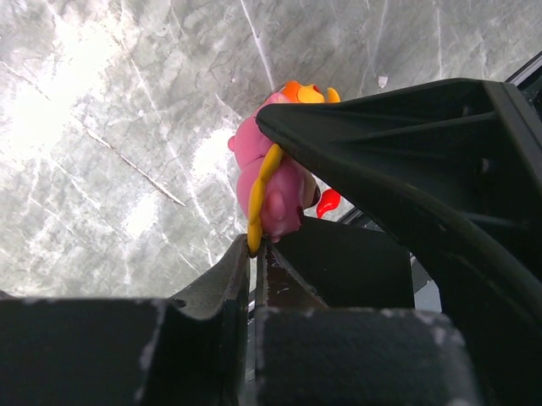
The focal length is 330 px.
Estimate the distance between the camera and the point at (140, 258).
1) 0.45 m
2) 0.27 m
3) 0.16 m
2) 0.27 m
Give me the direct distance from the point at (513, 189) to the point at (140, 258).
1) 0.41 m
2) 0.26 m
2) 0.26 m
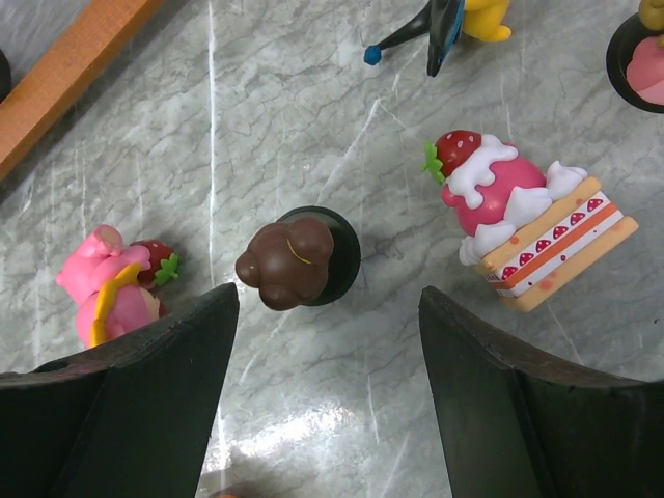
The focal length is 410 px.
Estimate the distance between the camera and the point at (171, 424).
1) 0.05 m
2) 0.02 m
3) 0.10 m
4) 0.03 m
3) 0.10 m
Give me the direct distance from the point at (466, 436) to the point at (314, 385).
1) 0.03 m
2) 0.11 m
3) 0.23 m
4) 0.05 m
2) 0.11 m
